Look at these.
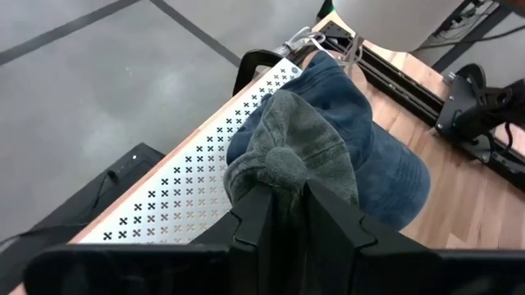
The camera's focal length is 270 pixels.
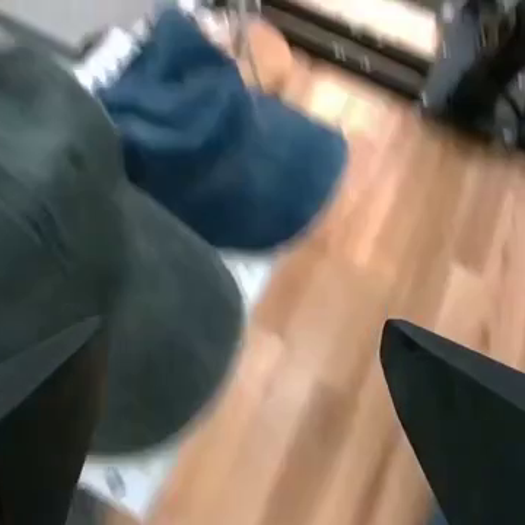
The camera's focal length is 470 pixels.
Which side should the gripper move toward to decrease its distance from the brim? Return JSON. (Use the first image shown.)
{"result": "right"}
